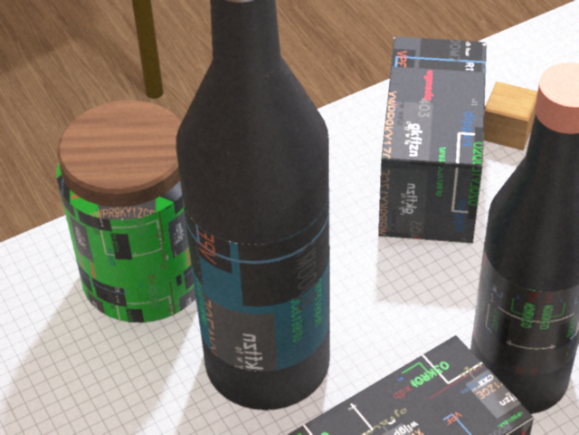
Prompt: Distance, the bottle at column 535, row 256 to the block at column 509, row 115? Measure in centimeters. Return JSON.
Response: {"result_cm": 24}

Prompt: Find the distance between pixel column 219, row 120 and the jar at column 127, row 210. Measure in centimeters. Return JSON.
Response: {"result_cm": 14}

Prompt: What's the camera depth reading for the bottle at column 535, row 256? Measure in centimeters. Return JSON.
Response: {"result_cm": 64}

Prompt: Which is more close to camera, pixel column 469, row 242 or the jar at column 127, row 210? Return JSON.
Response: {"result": "jar at column 127, row 210"}

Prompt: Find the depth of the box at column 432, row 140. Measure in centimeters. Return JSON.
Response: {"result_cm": 79}

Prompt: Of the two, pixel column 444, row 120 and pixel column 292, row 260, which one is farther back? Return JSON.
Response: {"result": "pixel column 444, row 120"}

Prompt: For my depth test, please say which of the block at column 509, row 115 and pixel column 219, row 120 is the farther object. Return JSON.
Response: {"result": "block at column 509, row 115"}

